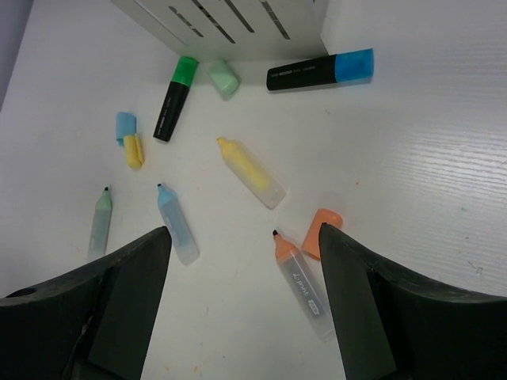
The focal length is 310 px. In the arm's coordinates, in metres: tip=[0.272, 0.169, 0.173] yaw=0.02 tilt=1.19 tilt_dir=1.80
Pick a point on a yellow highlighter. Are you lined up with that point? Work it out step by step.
Yellow highlighter: at (252, 172)
Where the gripper would land if lowered vertically: (330, 252)
Offset right in the image ≈ -0.068 m
Offset up in the image ≈ 0.081 m
Image right, in the arm's axes = (cos(yaw), sin(yaw)) = (cos(0.02), sin(0.02)) = (1.000, 0.020)
Image up, in the arm's axes = (-sin(yaw), cos(yaw)) = (-0.020, 1.000)
Move = offset right · image right + offset up · image up = -0.068 · (1.000, 0.020) + 0.081 · (-0.020, 1.000) = (-0.070, 0.080) m
Target = tip + move = (0.272, 0.169) + (-0.070, 0.080) = (0.202, 0.249) m
Length of the move = √((-0.070)² + 0.080²) = 0.106 m
Lined up (within 0.02 m)? 0.106 ≥ 0.02, so no
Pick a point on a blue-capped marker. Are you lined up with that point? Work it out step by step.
Blue-capped marker: at (321, 71)
Where the gripper would land if lowered vertically: (330, 252)
Offset right in the image ≈ 0.011 m (measured parallel to the ground, though from here the point appears left of the landing spot)
Offset up in the image ≈ 0.166 m
Image right, in the arm's axes = (cos(yaw), sin(yaw)) = (cos(0.02), sin(0.02)) = (1.000, 0.020)
Image up, in the arm's axes = (-sin(yaw), cos(yaw)) = (-0.020, 1.000)
Move = offset right · image right + offset up · image up = 0.011 · (1.000, 0.020) + 0.166 · (-0.020, 1.000) = (0.008, 0.166) m
Target = tip + move = (0.272, 0.169) + (0.008, 0.166) = (0.280, 0.335) m
Length of the move = √(0.008² + 0.166²) = 0.166 m
Lined up (within 0.02 m)? 0.166 ≥ 0.02, so no
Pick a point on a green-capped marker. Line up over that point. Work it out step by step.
Green-capped marker: at (175, 99)
Where the gripper would land if lowered vertically: (330, 252)
Offset right in the image ≈ -0.167 m
Offset up in the image ≈ 0.189 m
Image right, in the arm's axes = (cos(yaw), sin(yaw)) = (cos(0.02), sin(0.02)) = (1.000, 0.020)
Image up, in the arm's axes = (-sin(yaw), cos(yaw)) = (-0.020, 1.000)
Move = offset right · image right + offset up · image up = -0.167 · (1.000, 0.020) + 0.189 · (-0.020, 1.000) = (-0.171, 0.186) m
Target = tip + move = (0.272, 0.169) + (-0.171, 0.186) = (0.101, 0.355) m
Length of the move = √((-0.171)² + 0.186²) = 0.253 m
Lined up before the move (within 0.02 m)? 0.253 ≥ 0.02, so no
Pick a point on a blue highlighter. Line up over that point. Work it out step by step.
Blue highlighter: at (176, 229)
Where the gripper would land if lowered vertically: (330, 252)
Offset right in the image ≈ -0.166 m
Offset up in the image ≈ 0.031 m
Image right, in the arm's axes = (cos(yaw), sin(yaw)) = (cos(0.02), sin(0.02)) = (1.000, 0.020)
Image up, in the arm's axes = (-sin(yaw), cos(yaw)) = (-0.020, 1.000)
Move = offset right · image right + offset up · image up = -0.166 · (1.000, 0.020) + 0.031 · (-0.020, 1.000) = (-0.167, 0.028) m
Target = tip + move = (0.272, 0.169) + (-0.167, 0.028) = (0.105, 0.197) m
Length of the move = √((-0.167)² + 0.028²) = 0.169 m
Lined up before the move (within 0.02 m)? 0.169 ≥ 0.02, so no
